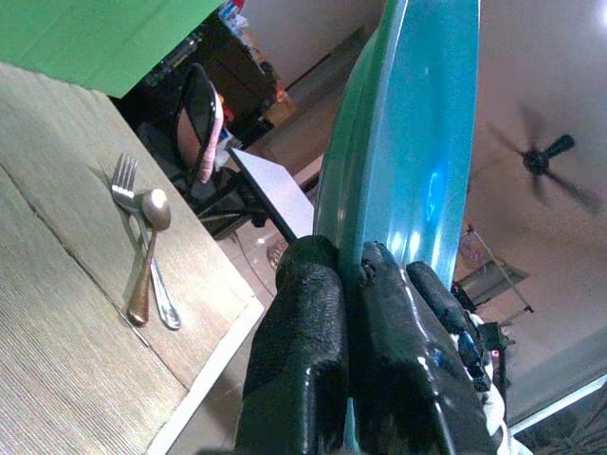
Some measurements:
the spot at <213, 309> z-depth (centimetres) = 40
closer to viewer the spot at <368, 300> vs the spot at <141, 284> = spot at <368, 300>
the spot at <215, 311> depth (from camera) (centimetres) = 40
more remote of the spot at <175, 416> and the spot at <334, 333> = spot at <175, 416>
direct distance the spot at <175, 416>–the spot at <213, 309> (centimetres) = 14
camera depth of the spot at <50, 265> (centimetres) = 25
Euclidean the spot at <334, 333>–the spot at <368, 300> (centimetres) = 1
